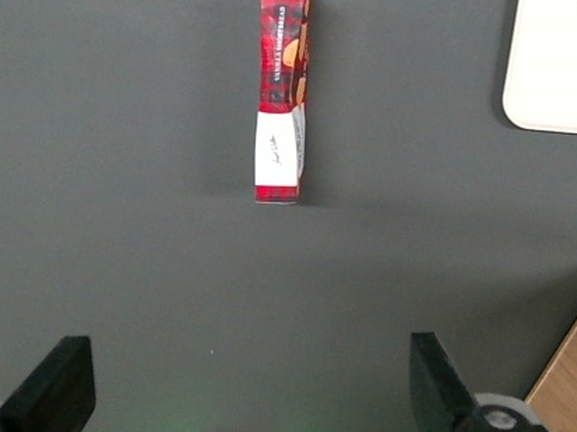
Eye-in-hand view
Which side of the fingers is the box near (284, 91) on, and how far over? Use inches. right: 0.4 in
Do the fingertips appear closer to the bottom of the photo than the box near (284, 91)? yes
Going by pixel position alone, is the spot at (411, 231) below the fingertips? no
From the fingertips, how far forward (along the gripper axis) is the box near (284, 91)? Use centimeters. 37.7 cm
